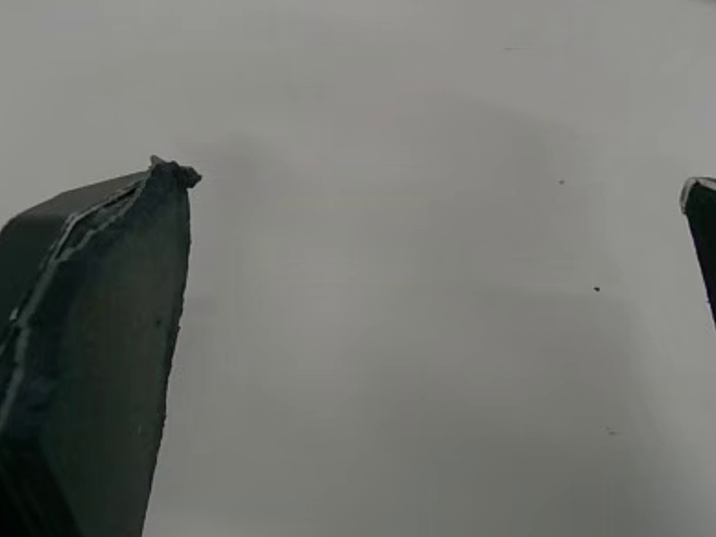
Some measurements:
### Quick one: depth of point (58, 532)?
6.2 centimeters

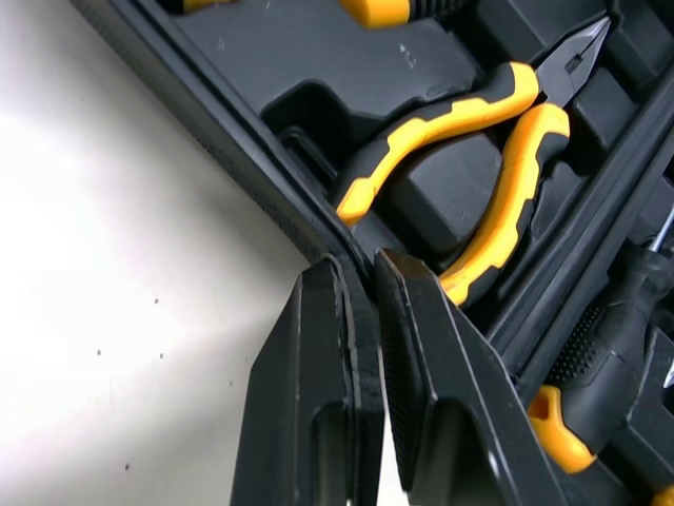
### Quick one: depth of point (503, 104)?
13.5 centimeters

